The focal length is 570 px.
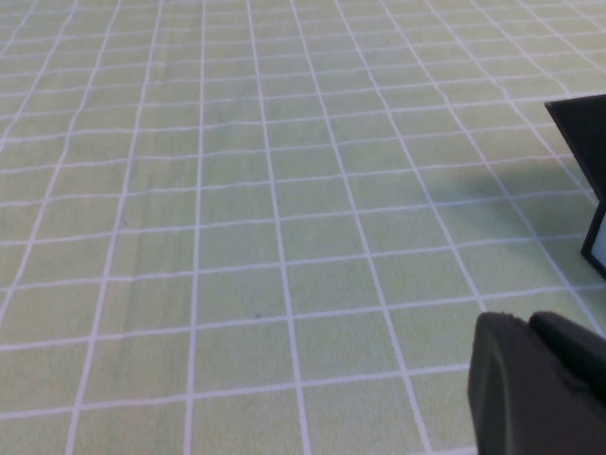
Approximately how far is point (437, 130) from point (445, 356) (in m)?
0.209

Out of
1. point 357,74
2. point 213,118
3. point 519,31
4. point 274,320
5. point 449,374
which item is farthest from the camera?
point 519,31

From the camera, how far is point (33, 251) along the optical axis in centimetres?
33.4

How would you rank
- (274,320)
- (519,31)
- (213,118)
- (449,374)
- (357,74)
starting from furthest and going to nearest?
(519,31)
(357,74)
(213,118)
(274,320)
(449,374)

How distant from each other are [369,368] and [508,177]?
0.591 ft

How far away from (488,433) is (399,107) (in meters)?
0.411

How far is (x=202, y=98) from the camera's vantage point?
474mm

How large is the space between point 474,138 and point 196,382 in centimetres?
26.7

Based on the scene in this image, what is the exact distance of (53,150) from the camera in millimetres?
417

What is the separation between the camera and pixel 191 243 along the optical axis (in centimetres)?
33.5

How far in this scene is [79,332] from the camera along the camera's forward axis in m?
0.286

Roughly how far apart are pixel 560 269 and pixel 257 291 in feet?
0.532

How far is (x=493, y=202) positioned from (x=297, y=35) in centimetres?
30.5

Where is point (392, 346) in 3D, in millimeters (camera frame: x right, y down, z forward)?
(44, 53, 273)

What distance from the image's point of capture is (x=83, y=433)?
24.3 centimetres

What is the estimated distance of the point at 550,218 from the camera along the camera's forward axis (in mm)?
341

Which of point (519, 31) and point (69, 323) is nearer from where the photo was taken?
point (69, 323)

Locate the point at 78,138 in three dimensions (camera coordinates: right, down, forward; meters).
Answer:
(-0.165, -0.072, 0.429)

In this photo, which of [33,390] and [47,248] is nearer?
[33,390]

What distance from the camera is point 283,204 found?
36.1 cm

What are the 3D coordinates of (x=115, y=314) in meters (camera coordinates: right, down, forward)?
(-0.094, 0.040, 0.294)

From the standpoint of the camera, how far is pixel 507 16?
0.593m

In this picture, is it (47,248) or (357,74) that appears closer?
(47,248)
